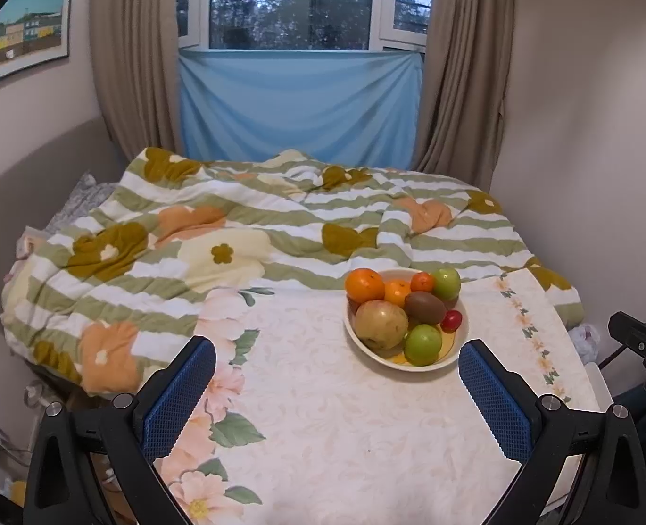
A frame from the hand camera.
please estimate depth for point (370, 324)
0.365 m

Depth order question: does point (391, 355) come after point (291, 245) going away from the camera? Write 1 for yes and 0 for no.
0

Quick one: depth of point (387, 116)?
1.434 m

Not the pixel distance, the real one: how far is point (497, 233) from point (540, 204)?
0.307 m

